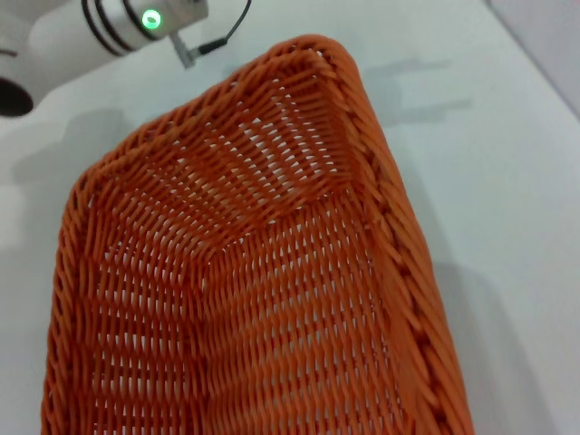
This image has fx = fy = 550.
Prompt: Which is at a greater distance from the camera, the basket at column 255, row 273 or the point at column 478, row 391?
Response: the basket at column 255, row 273

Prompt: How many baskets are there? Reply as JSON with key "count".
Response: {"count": 1}

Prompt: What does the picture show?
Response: An empty orange woven basket sits on a pale surface, with part of a white robot arm with a glowing green ring at the top left.

